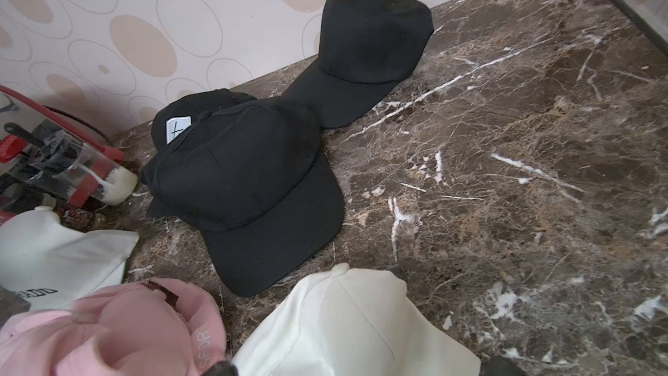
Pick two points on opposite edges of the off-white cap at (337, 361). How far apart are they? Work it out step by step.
True size: about 21.2 cm
Edges: (233, 361), (479, 361)
Size in the image = 479 - 233 = 246 px
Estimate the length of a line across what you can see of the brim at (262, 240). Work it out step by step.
True size: about 17.1 cm
Edges: (217, 270), (340, 190)
Size in the image = sqrt((340 - 217)^2 + (270 - 190)^2) = 147 px
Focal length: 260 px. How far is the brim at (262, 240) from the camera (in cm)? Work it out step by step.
Depth = focal length * true size / size in the image = 260 * 17.1 / 147 = 30.2 cm
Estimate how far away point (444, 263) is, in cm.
23.9
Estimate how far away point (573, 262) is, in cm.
20.8
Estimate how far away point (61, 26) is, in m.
0.466
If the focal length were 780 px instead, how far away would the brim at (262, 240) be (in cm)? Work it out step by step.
Depth = focal length * true size / size in the image = 780 * 17.1 / 147 = 90.7 cm
